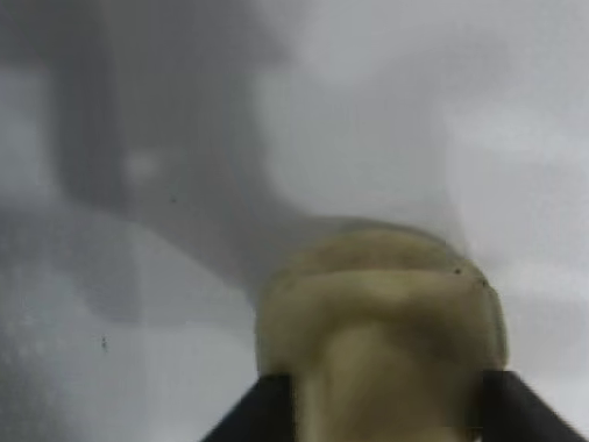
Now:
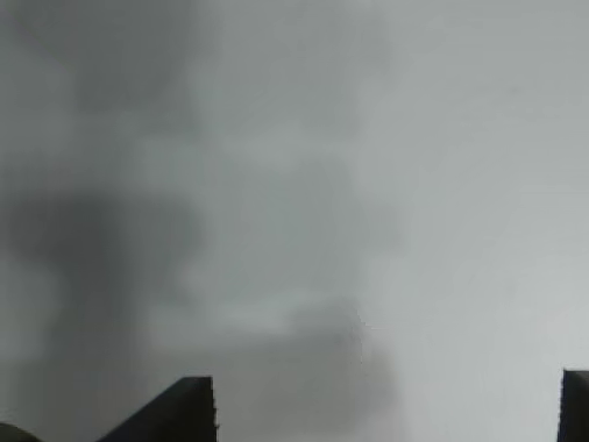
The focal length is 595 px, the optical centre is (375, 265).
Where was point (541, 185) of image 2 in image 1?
out of view
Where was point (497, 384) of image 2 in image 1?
out of view
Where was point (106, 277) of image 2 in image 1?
out of view
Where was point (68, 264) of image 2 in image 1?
out of view
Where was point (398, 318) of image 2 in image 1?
out of view
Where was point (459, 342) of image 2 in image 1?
out of view
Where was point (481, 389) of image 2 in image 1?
out of view
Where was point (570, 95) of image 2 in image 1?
out of view
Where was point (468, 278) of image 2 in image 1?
out of view
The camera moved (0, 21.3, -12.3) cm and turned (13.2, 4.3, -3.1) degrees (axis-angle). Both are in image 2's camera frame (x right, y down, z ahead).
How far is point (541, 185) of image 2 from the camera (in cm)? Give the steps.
Match in image 1: out of view, so can't triangulate
Estimated depth ≈ 26.9 cm
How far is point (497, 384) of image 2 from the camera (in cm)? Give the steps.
Match in image 1: out of view, so can't triangulate
Estimated depth ≈ 27.0 cm
